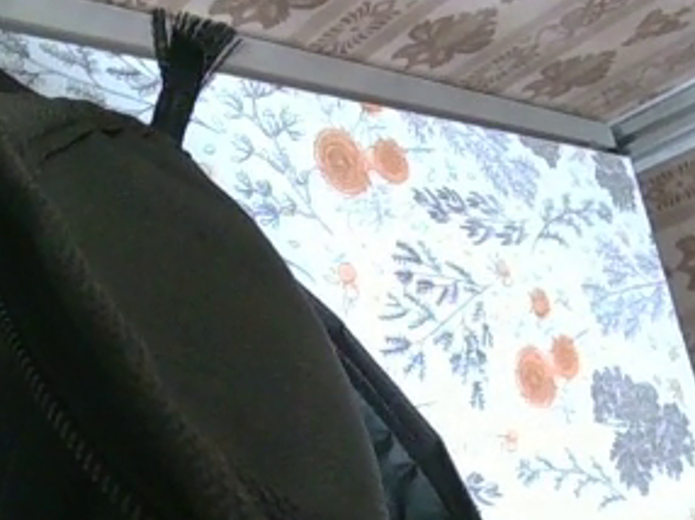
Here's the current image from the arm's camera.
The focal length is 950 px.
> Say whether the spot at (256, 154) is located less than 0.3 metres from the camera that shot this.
Nope
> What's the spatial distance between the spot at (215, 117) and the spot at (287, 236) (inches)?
Around 2.7 inches, point to point.
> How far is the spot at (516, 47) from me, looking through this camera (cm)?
Depth: 63.1 centimetres.
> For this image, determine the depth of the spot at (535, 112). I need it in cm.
It's 71.9 centimetres away.
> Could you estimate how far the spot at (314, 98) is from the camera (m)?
Maybe 0.526 metres.
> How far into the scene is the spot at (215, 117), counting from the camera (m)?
Somewhere near 0.469 metres.
